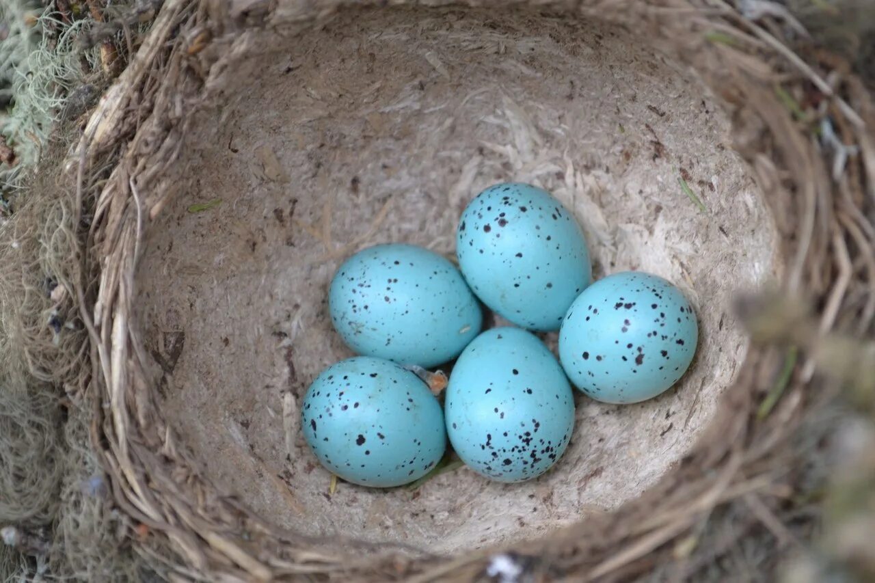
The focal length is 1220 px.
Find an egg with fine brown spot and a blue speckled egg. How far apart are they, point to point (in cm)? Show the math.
Egg with fine brown spot: at (509, 406), depth ≈ 19.8 cm
Blue speckled egg: at (403, 305), depth ≈ 20.9 cm
Gap across the image ≈ 2.4 cm
Depth gap = 20.9 - 19.8 = 1.1 cm
Straight-line distance = √(gap across the image² + depth gap²) = √(2.4² + 1.1²) = 2.6 cm
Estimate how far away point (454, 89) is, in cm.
22.0
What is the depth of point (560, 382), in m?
0.205
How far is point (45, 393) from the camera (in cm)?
19.0
